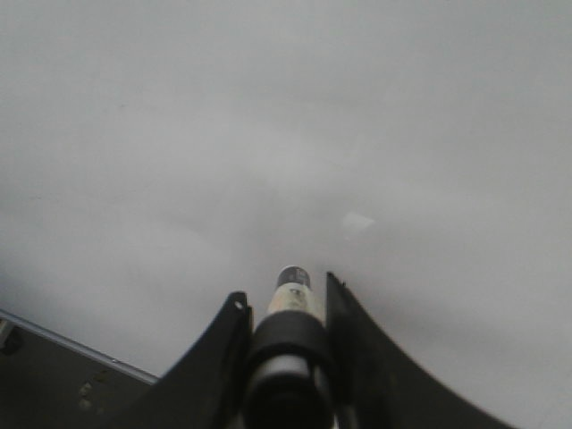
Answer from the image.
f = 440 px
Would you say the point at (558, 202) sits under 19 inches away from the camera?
Yes
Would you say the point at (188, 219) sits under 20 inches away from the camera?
Yes
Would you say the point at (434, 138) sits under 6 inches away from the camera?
No
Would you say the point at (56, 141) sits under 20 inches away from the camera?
Yes
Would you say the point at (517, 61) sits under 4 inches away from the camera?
No
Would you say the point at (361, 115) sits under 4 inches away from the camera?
No
